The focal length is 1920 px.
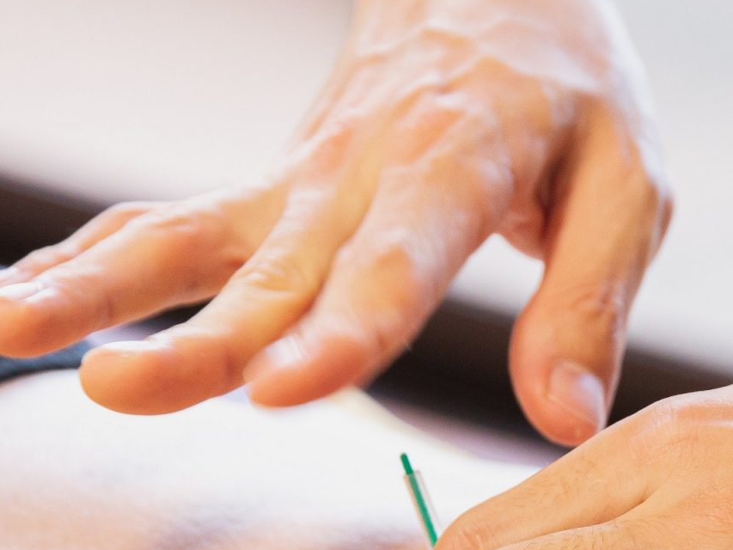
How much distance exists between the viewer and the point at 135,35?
3.26m

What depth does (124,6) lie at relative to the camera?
10.7 feet

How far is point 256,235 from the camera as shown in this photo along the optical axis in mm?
1093

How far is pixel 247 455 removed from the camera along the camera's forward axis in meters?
1.14

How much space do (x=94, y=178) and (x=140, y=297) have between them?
2318mm

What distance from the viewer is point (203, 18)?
3.16 m

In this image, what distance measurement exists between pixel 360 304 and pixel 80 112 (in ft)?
7.99

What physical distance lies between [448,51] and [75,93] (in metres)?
2.27

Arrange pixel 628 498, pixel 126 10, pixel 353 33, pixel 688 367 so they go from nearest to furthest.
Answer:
pixel 628 498, pixel 353 33, pixel 688 367, pixel 126 10

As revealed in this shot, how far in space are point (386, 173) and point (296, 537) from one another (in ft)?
0.68

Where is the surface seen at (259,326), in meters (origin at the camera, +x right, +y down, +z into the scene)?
(-0.05, 0.03, 1.00)

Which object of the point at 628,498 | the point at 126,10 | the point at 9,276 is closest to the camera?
the point at 628,498

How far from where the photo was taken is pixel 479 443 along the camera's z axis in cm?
272

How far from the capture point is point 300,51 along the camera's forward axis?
305 centimetres

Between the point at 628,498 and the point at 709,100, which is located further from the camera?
the point at 709,100

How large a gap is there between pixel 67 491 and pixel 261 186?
201 mm

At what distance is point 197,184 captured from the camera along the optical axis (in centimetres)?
320

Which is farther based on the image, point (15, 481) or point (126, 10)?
point (126, 10)

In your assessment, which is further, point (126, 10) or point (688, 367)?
point (126, 10)

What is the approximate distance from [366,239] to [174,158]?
7.39 feet

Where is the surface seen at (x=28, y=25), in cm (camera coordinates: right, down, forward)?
(-57, -42, 340)

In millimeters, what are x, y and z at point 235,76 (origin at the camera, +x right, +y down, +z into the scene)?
(-206, -315, 3147)

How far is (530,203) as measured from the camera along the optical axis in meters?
1.14
